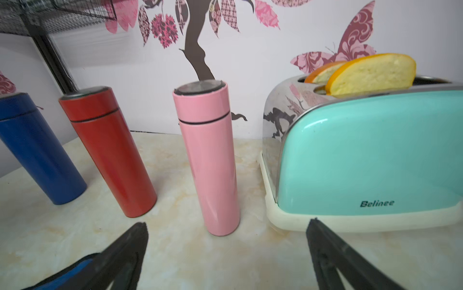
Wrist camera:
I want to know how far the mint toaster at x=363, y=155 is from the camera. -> about 192 mm
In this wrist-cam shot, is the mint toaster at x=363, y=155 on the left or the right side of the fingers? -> right
